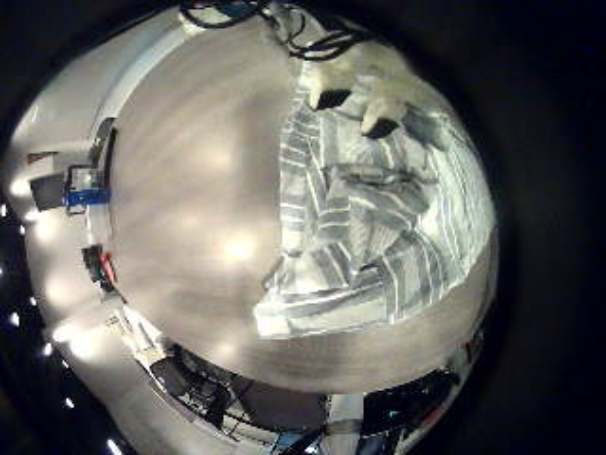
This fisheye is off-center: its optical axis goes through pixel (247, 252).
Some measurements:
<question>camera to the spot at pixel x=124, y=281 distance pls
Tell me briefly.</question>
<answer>Roughly 54.3cm.</answer>
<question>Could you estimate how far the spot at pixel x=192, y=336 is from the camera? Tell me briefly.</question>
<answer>Approximately 32.4cm.</answer>
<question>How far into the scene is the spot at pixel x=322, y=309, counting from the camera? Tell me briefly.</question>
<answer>That's 10.2cm.</answer>
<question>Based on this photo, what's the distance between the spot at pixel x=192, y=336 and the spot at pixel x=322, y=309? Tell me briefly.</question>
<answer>approx 34.9cm</answer>
